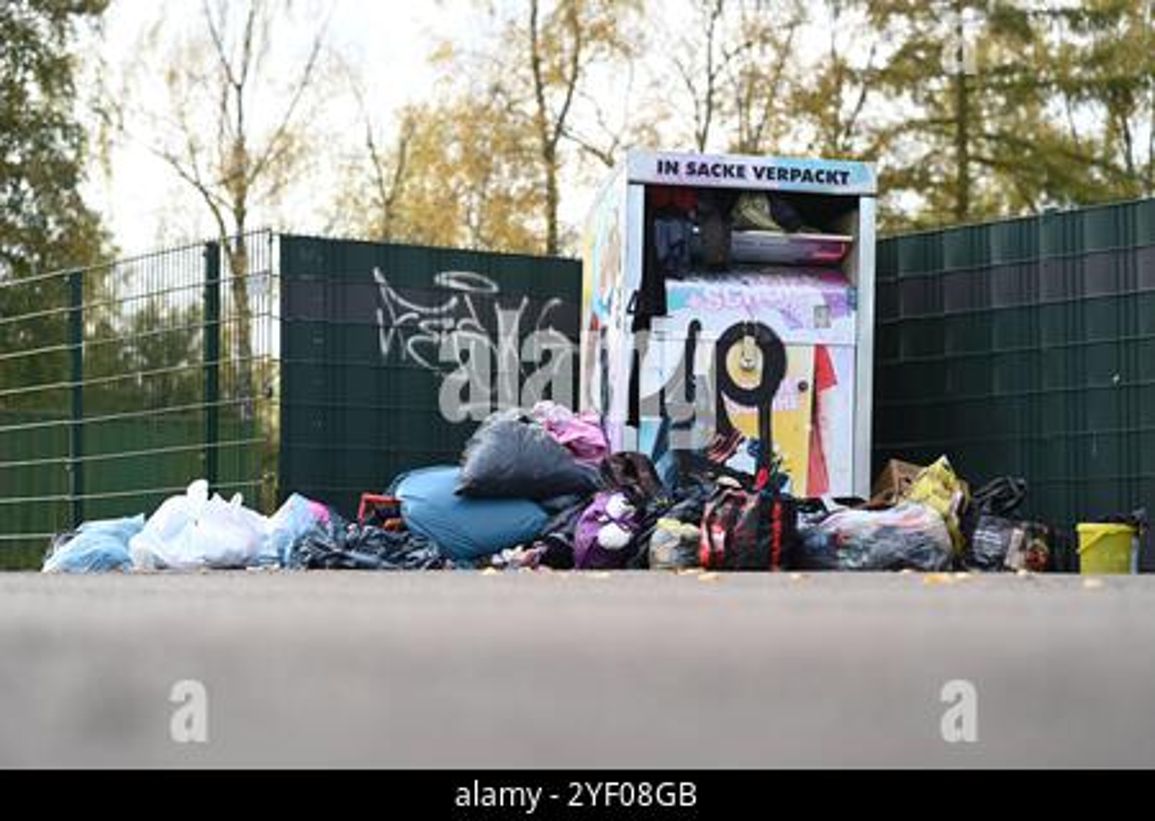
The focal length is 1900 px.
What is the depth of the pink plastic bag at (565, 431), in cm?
764.1
